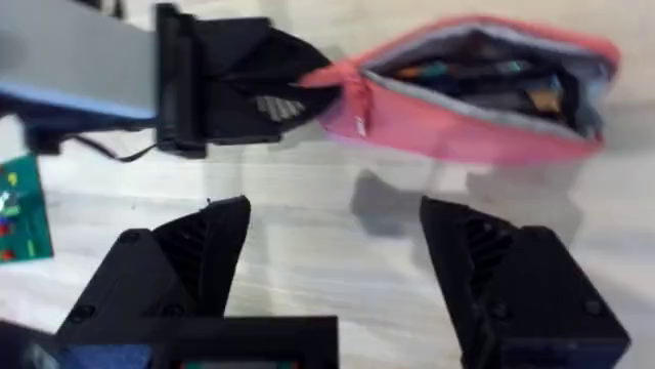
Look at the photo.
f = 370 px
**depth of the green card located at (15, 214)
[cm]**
58.7 centimeters

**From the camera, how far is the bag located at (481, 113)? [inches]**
9.4 inches

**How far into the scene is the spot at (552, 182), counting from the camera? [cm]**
30.6 centimeters

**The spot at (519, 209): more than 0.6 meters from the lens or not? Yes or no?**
no

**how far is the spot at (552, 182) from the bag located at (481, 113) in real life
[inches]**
4.6 inches

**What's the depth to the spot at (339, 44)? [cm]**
37.0 centimeters

